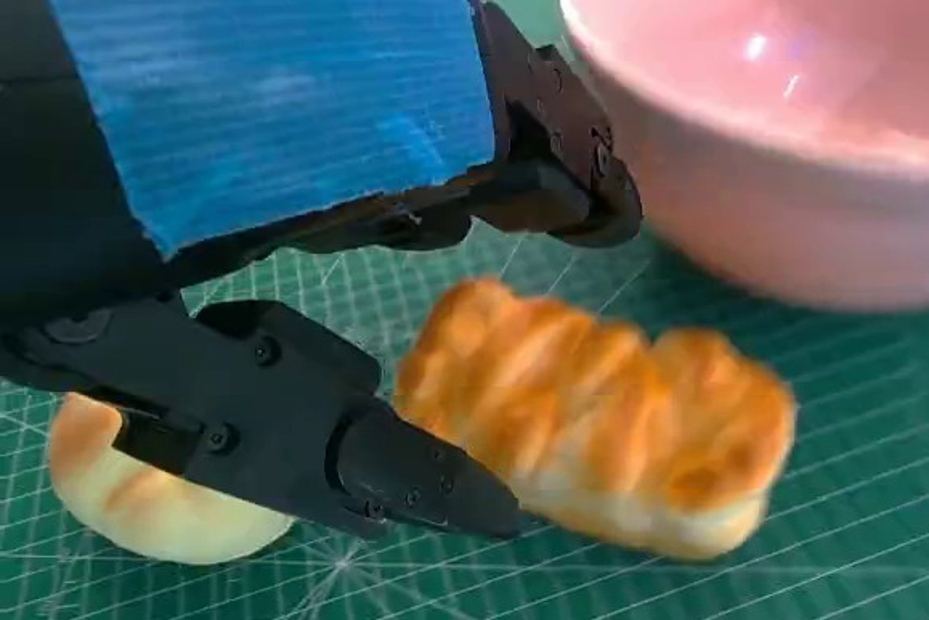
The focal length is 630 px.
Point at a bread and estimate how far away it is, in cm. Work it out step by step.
Location: (642, 444)
Opposite edges: (399, 374), (781, 465)
Size in the image = sqrt((781 - 399)^2 + (465 - 374)^2) = 393 px
Real size: about 11.5 cm
Distance = focal length * real size / size in the image = 630 * 11.5 / 393 = 18.4 cm
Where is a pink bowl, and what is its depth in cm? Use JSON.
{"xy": [817, 111], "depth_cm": 27.5}
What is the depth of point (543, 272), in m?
0.262
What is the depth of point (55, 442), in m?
0.173
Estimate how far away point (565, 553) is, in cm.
18.9
